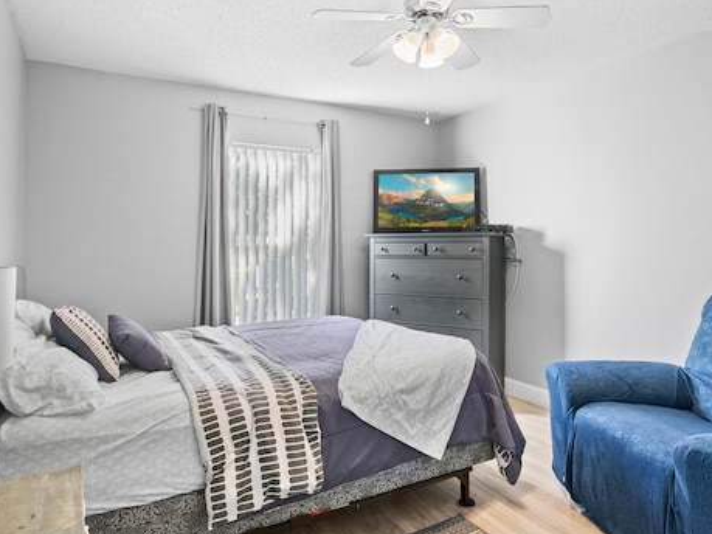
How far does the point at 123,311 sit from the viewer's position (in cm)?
365

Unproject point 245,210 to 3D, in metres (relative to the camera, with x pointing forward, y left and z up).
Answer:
(4.09, 0.95, 0.49)

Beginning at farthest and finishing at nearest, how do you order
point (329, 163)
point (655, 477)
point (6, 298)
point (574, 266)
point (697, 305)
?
point (329, 163), point (574, 266), point (697, 305), point (655, 477), point (6, 298)

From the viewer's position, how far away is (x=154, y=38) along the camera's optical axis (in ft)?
9.54

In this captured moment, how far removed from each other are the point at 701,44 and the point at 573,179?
3.76 feet

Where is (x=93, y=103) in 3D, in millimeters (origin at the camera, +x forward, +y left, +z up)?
(3494, 1940, 1216)

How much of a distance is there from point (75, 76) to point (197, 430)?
2.95m

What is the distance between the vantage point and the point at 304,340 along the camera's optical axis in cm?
287

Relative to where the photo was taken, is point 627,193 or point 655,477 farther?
point 627,193

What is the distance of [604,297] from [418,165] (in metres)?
2.32

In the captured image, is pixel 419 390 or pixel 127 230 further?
pixel 127 230

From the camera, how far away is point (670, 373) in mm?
2367

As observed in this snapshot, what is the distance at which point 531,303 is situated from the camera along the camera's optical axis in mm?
3951

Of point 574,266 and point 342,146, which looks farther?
point 342,146

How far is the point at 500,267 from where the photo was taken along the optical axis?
3964mm

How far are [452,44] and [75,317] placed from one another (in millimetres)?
2210

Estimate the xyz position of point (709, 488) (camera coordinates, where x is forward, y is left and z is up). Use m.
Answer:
(1.50, -1.13, -0.71)

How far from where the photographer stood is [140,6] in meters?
2.51

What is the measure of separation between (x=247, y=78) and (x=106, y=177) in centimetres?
130

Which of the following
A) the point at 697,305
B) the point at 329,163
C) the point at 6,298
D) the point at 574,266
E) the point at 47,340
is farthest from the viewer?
the point at 329,163

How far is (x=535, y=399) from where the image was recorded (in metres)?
3.93

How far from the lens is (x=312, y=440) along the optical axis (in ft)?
6.51

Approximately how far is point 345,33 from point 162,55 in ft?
4.28
